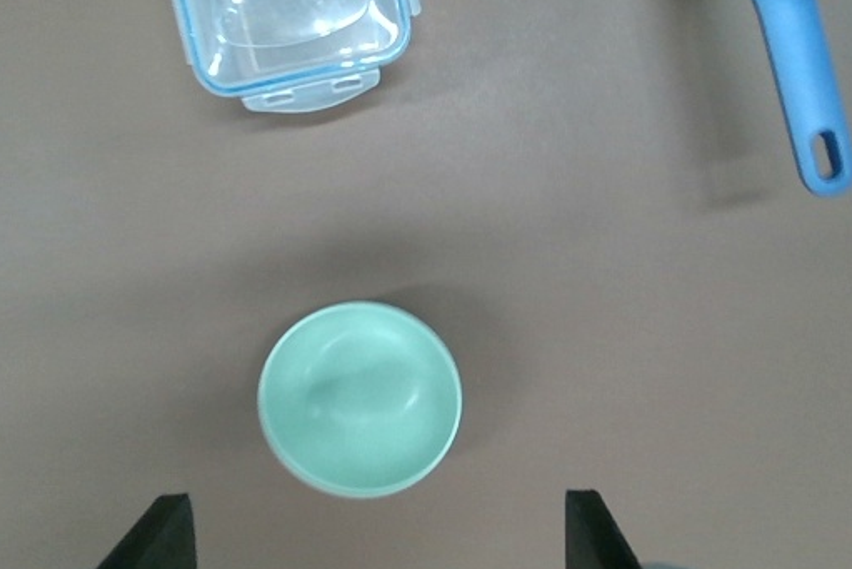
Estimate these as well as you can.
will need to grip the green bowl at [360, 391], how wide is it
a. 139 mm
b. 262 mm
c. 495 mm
a
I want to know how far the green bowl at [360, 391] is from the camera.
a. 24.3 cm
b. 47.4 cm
b
